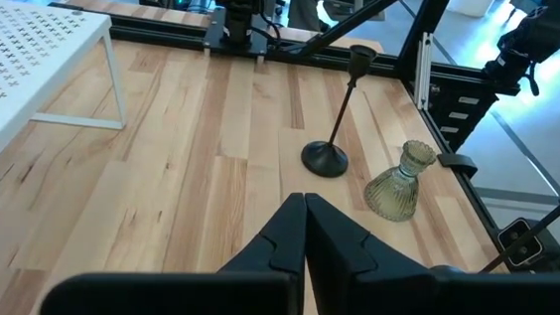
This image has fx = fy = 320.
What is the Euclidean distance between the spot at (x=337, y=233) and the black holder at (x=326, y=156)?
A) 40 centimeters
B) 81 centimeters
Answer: A
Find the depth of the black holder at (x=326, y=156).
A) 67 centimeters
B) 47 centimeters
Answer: B
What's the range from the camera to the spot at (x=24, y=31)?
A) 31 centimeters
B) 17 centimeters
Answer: A
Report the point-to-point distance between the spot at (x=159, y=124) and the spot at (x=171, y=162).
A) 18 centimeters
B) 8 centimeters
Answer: B
